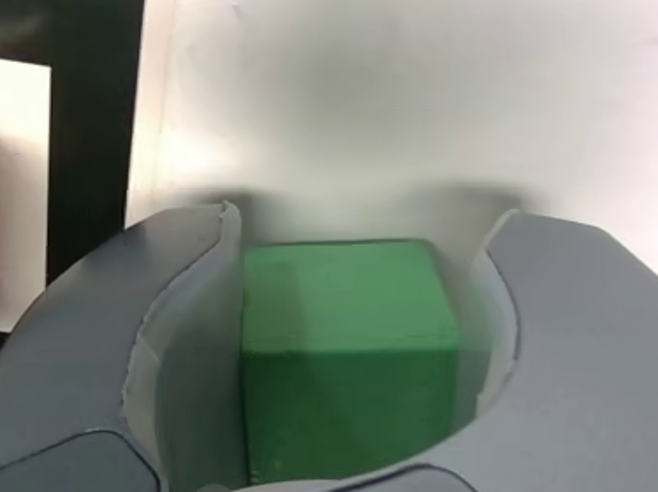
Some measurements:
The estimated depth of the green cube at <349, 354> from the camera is 4.7 inches.
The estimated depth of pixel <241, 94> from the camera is 5.6 inches.
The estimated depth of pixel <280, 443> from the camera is 5.0 inches.
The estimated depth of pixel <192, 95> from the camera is 5.6 inches.
